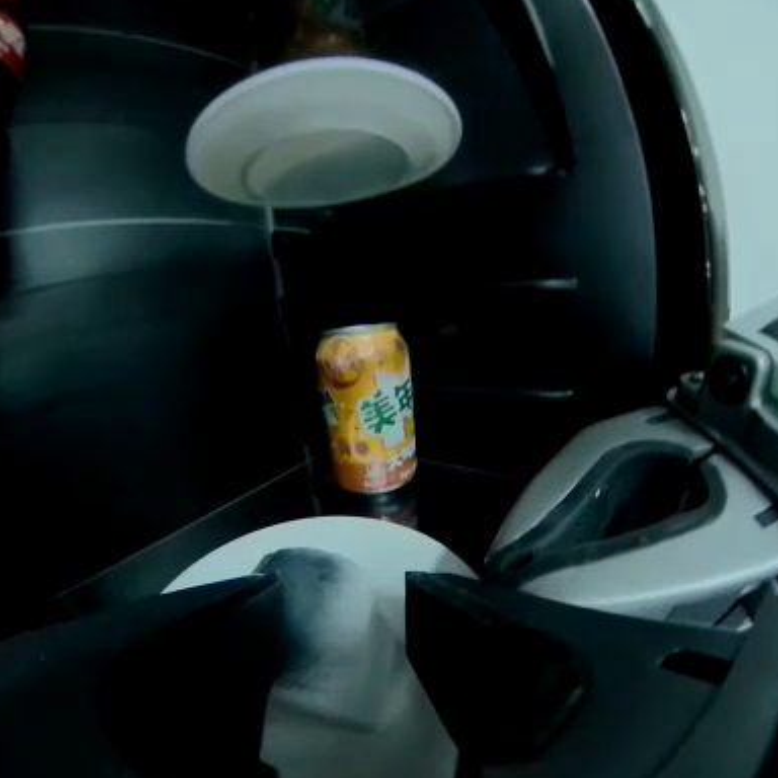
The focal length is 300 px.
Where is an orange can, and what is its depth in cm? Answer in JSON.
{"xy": [367, 408], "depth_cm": 19.1}
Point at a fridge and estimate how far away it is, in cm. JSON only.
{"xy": [94, 238], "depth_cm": 16.1}
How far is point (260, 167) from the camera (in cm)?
12.5
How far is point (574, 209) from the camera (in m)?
0.133
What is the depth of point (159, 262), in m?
0.203
